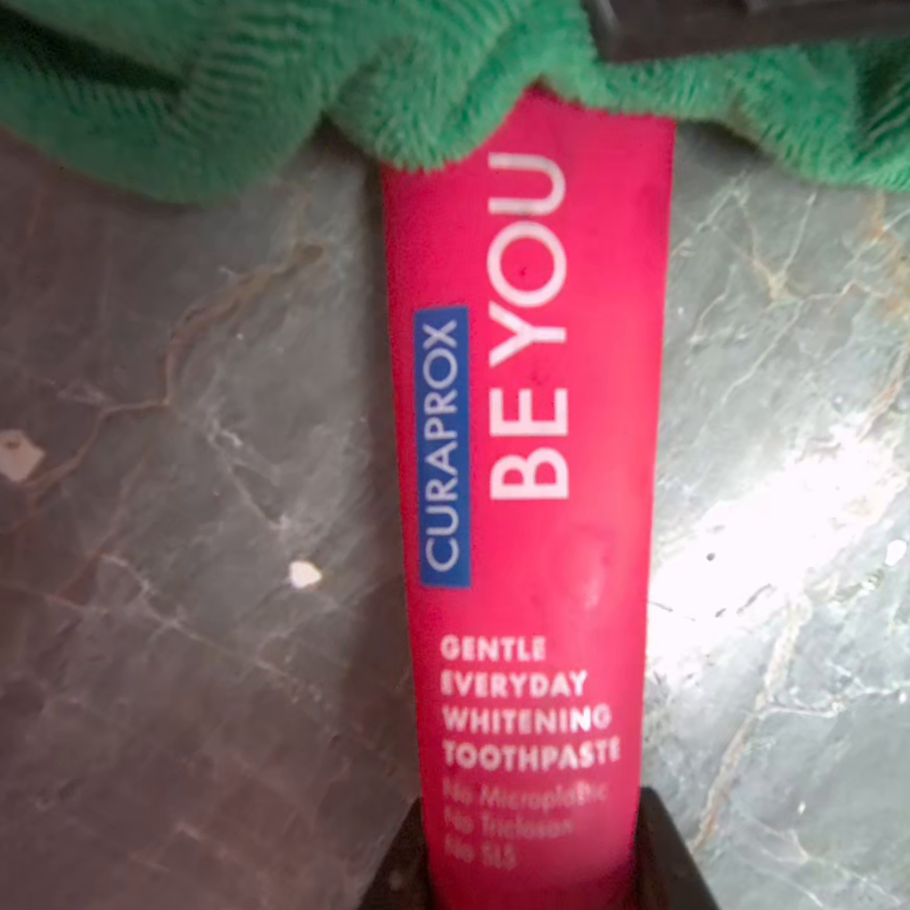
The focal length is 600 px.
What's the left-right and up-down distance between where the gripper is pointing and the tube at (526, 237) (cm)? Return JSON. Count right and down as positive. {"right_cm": -0.1, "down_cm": -8.0}
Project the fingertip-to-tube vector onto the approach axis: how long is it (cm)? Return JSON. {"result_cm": 1.5}
